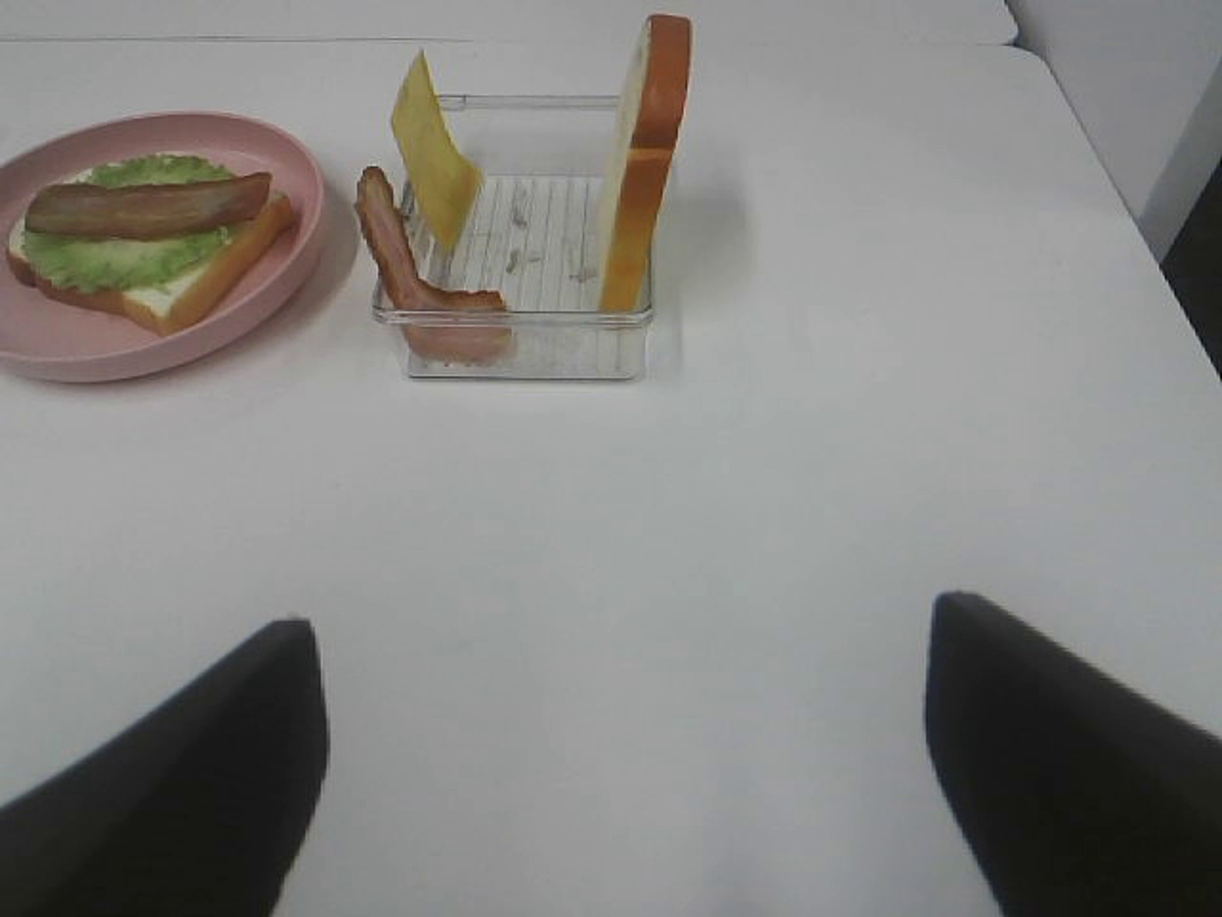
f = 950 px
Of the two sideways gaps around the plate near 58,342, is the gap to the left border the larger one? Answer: No.
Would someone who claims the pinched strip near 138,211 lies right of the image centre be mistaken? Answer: Yes.
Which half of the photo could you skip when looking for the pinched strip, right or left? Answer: Right.
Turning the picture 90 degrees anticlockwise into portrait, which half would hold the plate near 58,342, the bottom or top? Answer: Bottom.
